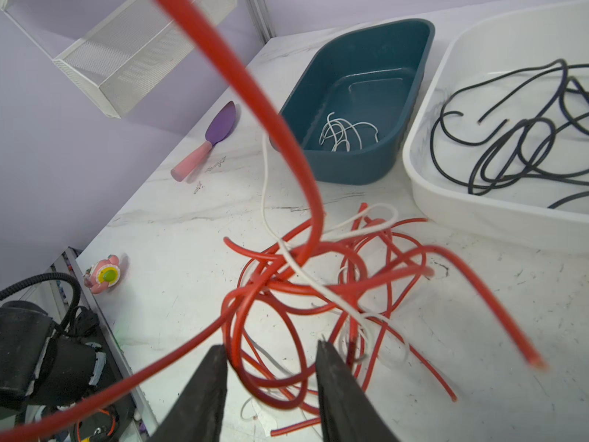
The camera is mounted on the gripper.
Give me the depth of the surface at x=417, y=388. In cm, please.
20.4
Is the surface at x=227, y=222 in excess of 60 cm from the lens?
No
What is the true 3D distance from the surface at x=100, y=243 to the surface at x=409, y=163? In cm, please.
54.1
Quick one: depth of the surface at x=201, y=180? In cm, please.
44.2
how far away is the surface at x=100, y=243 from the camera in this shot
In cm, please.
45.3
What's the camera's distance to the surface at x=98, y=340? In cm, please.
31.9
